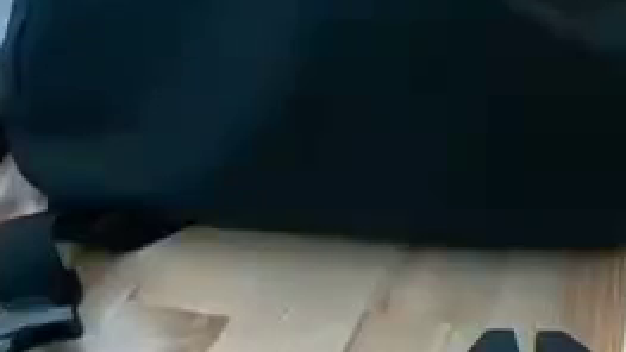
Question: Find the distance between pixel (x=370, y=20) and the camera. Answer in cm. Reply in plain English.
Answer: Pixel (x=370, y=20) sits 26.6 cm from the camera.

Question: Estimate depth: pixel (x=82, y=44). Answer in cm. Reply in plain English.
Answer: The camera sees pixel (x=82, y=44) at a depth of 32.3 cm.

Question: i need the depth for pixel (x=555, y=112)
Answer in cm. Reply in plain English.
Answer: Pixel (x=555, y=112) sits 26.6 cm from the camera.

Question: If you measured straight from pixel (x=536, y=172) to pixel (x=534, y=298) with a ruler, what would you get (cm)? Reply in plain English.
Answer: Taking depth into account, pixel (x=536, y=172) and pixel (x=534, y=298) are 4.7 cm apart.

